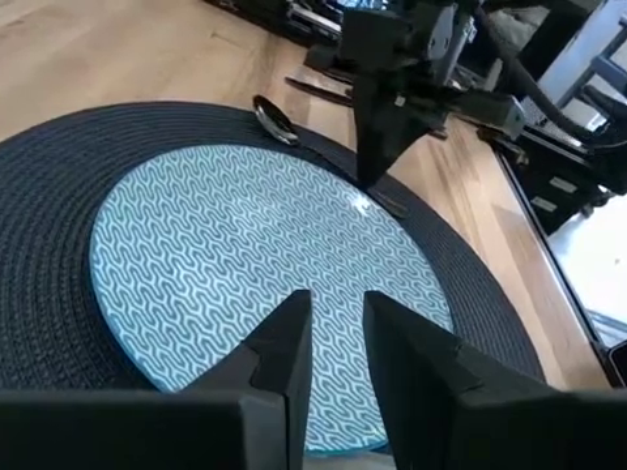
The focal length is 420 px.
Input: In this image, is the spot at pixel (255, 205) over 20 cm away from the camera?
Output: Yes.
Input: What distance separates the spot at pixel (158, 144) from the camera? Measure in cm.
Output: Maybe 30.8 cm.
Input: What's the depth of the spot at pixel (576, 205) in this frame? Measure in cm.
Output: About 70.9 cm from the camera.
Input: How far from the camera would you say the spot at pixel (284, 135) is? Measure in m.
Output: Estimated at 0.374 m.
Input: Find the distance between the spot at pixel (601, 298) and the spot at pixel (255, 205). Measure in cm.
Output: That's roughly 227.5 cm.
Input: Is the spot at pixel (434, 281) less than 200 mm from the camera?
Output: No.
